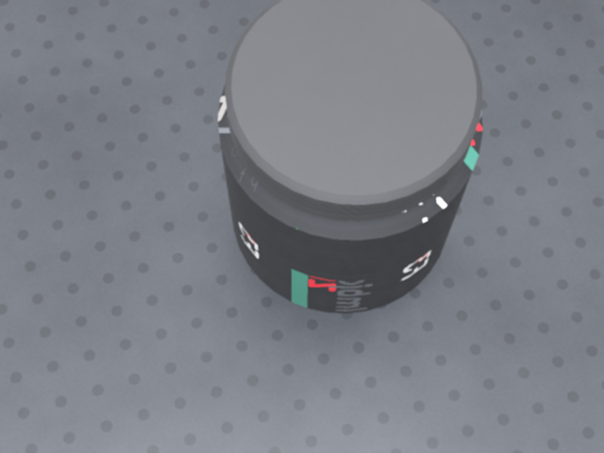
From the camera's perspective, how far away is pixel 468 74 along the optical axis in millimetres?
282

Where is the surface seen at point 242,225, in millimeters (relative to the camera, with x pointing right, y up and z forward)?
(-20, 0, 322)

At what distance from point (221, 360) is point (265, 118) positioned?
0.353 feet

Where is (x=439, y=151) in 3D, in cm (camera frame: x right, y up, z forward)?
(3.8, 2.1, 27.2)

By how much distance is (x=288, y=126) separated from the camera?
27.5cm

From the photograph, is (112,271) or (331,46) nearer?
(331,46)

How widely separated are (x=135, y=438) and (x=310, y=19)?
0.507ft

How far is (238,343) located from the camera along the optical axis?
0.35m

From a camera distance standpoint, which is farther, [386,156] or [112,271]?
[112,271]

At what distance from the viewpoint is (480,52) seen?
39.7cm

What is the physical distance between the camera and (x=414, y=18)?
289 mm

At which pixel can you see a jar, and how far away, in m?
(348,146), 0.273 m

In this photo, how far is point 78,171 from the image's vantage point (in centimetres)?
37.6

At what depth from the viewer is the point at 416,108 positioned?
0.28 meters

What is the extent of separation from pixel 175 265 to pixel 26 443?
0.08 metres

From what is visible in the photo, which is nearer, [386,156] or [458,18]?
[386,156]

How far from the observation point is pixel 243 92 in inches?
10.99

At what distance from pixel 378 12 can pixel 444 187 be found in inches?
2.18
